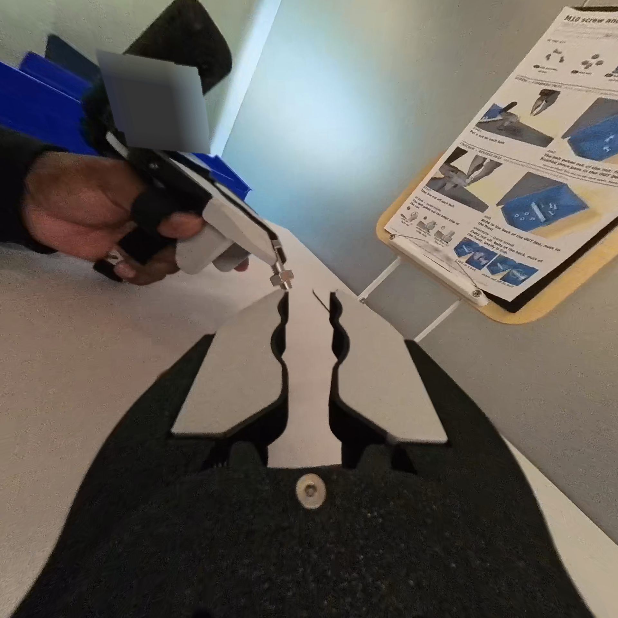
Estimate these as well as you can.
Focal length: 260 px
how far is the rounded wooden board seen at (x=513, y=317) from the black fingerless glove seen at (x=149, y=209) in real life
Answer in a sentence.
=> The straight-line distance between the black fingerless glove seen at (x=149, y=209) and the rounded wooden board seen at (x=513, y=317) is 45.0 cm.
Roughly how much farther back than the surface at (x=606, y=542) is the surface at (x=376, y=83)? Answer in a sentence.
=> Seen from the camera, the surface at (x=376, y=83) lies further off than the surface at (x=606, y=542) by about 33.7 cm.
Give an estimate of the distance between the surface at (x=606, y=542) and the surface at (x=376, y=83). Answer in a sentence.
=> The distance separating the surface at (x=606, y=542) and the surface at (x=376, y=83) is roughly 96.2 cm.
